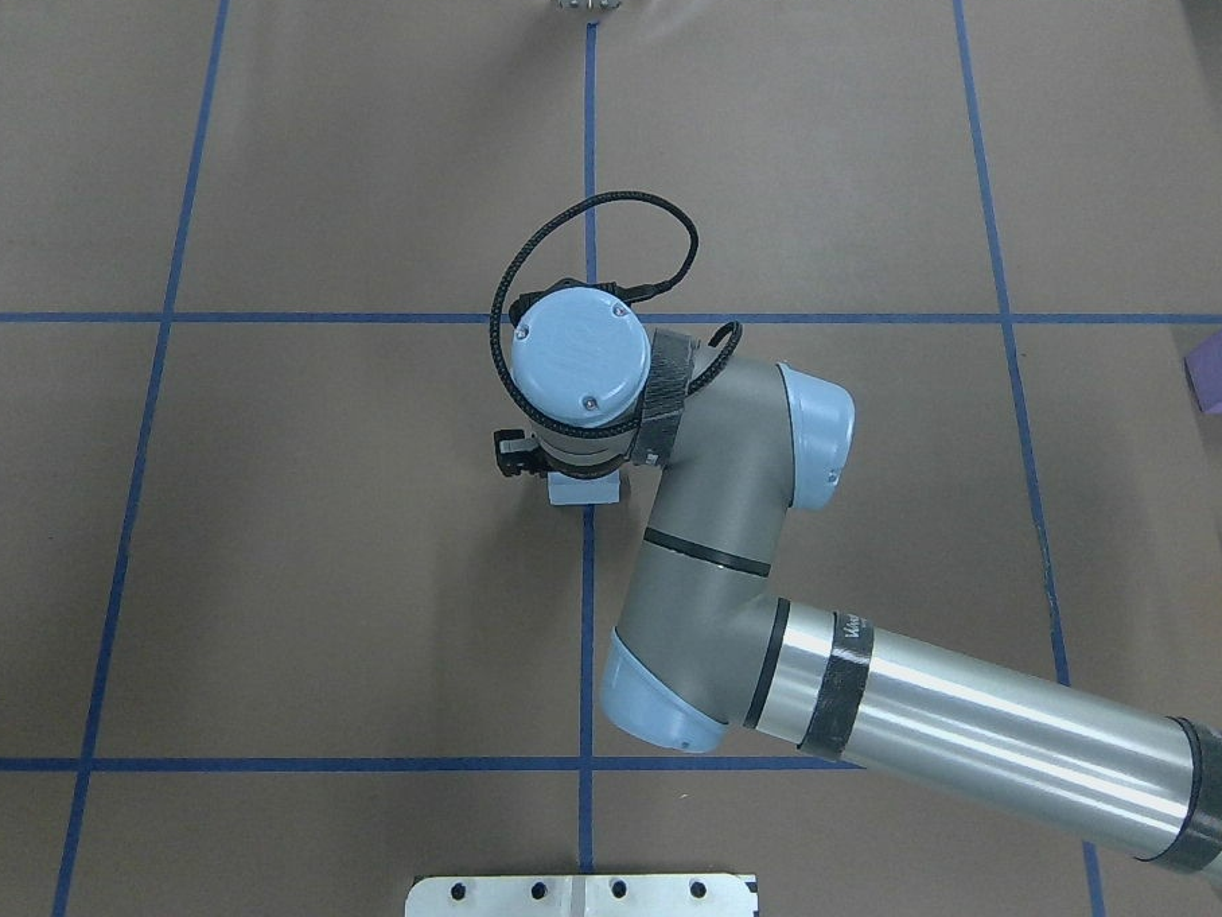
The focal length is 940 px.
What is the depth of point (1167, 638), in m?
0.80
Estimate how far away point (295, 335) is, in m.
0.89
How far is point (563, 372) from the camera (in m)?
0.50
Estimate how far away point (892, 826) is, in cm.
74.2
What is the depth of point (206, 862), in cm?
72.9
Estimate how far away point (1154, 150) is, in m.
0.98
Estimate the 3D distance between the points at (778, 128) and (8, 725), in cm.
88.9
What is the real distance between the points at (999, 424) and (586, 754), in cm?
47.3
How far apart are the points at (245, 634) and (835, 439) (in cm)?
53.8
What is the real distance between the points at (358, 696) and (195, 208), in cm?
51.1
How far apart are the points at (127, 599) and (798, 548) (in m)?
0.57
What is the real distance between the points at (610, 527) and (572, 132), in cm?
42.4
